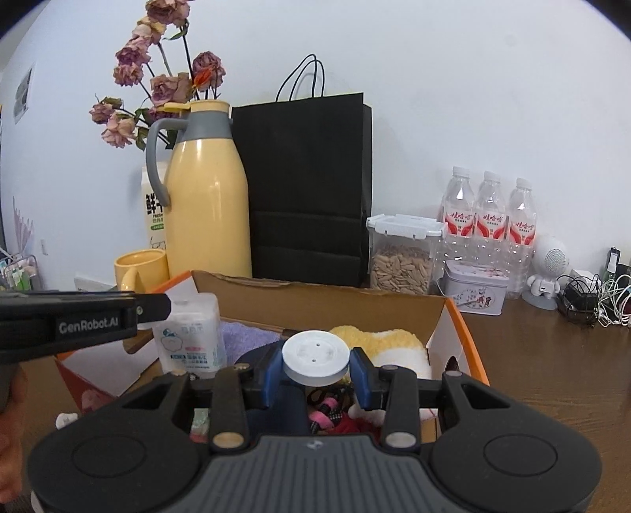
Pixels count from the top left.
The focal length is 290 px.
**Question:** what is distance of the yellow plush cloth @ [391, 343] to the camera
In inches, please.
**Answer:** Roughly 9.2in.

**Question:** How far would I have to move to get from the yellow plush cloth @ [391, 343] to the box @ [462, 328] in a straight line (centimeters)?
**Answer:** Straight line: 6.8cm.

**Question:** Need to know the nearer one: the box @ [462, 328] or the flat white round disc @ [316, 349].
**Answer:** Closer: the flat white round disc

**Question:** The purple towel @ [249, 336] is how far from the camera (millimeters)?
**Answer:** Looks like 335mm.

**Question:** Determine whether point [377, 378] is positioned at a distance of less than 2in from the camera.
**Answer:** no

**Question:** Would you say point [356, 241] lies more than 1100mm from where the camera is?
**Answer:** no

